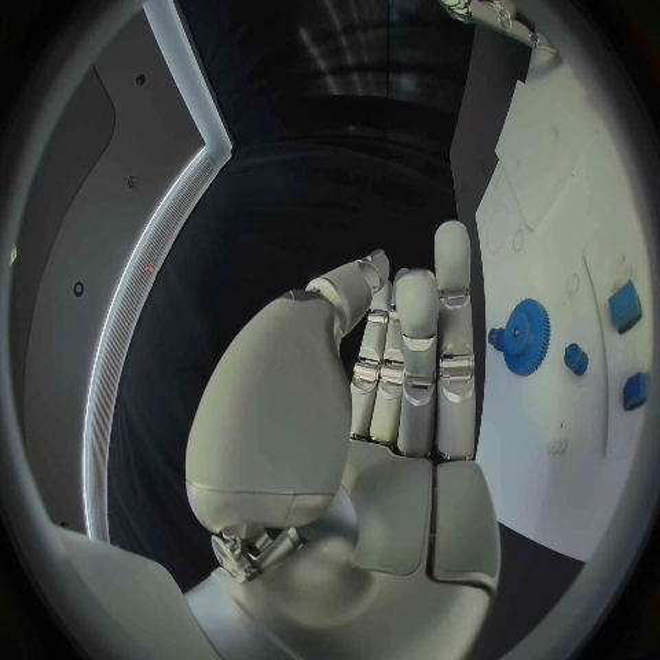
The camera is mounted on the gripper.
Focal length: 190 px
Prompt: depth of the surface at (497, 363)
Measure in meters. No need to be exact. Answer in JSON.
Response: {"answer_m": 0.18}

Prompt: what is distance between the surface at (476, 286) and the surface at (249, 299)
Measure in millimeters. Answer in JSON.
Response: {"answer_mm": 769}

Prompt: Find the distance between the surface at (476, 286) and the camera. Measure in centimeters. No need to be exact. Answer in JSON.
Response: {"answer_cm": 26}

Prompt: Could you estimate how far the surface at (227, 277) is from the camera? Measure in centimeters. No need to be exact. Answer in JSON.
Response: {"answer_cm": 80}

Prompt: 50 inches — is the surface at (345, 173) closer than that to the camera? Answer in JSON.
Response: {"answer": true}

